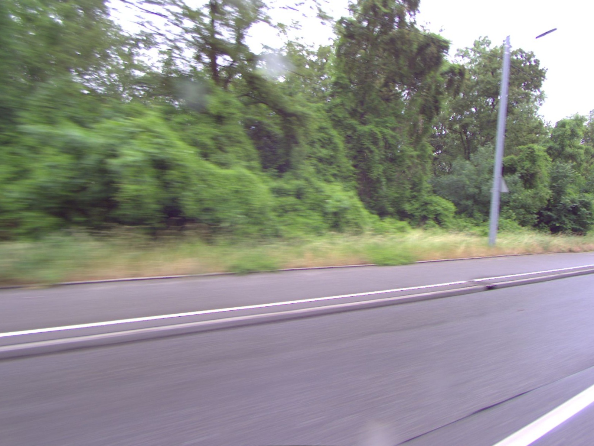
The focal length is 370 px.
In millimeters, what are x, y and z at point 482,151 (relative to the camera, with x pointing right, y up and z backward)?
(12957, 4771, -25441)

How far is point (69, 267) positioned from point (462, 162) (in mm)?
25559

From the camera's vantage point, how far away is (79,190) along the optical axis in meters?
9.07

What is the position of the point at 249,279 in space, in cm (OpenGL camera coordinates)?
(-99, -112, -756)

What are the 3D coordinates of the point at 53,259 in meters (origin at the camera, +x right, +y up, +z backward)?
(-4.56, -0.66, -6.90)

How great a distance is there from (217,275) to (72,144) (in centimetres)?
444

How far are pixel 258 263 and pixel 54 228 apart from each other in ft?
15.8

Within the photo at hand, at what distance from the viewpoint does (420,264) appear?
10704 millimetres

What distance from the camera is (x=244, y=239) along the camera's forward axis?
10759mm

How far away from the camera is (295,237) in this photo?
11.7m

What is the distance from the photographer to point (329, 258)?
32.6 ft

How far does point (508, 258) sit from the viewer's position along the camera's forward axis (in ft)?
44.4

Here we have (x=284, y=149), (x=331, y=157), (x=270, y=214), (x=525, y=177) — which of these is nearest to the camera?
(x=270, y=214)

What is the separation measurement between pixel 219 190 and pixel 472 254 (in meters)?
9.50

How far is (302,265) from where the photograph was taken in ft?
30.2

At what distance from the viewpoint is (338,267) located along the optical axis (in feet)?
31.0

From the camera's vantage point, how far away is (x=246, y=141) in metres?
15.2

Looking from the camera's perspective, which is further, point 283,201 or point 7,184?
point 283,201

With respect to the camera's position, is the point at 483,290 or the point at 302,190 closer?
the point at 483,290

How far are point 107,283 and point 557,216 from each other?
1181 inches

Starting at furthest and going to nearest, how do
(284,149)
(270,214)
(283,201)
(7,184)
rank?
(284,149) → (283,201) → (270,214) → (7,184)

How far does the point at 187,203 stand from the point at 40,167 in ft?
11.7
